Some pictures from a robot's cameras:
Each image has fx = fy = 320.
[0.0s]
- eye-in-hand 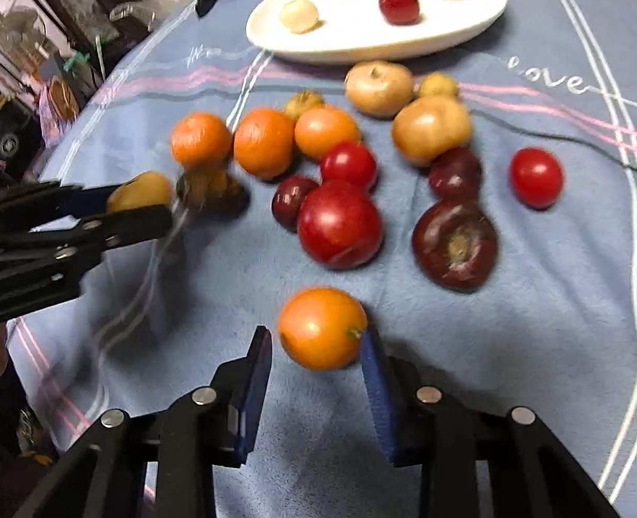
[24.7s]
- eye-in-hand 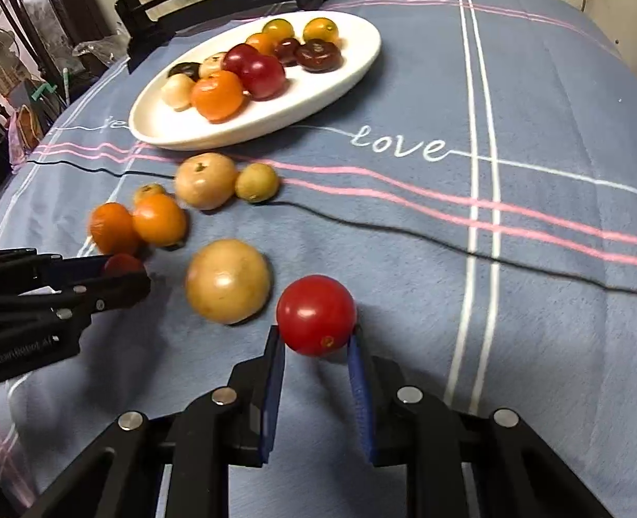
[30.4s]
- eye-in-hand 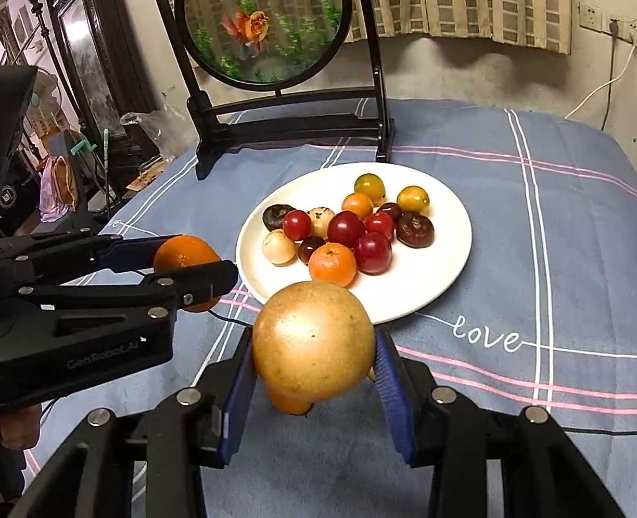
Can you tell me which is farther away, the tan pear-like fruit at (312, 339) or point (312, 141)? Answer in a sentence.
Point (312, 141) lies farther out.
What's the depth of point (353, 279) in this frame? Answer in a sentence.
It's 324mm away.
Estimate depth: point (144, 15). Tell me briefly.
Depth: 1035mm.
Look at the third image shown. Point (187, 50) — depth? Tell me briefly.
Estimated at 439mm.
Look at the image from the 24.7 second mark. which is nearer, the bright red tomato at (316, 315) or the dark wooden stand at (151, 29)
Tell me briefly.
The bright red tomato, it seems.
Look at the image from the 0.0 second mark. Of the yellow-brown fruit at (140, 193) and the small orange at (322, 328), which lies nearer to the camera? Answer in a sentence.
The small orange is the nearer one.
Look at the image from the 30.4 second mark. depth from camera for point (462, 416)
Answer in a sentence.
The camera is 66mm from point (462, 416).
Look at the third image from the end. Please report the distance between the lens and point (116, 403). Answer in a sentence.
It's 172mm away.
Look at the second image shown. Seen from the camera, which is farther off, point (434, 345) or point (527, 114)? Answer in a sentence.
Point (527, 114) sits farther back.
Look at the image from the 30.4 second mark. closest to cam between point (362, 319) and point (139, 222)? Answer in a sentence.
The nearer one is point (362, 319).
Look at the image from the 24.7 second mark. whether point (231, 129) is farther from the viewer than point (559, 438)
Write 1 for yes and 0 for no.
1
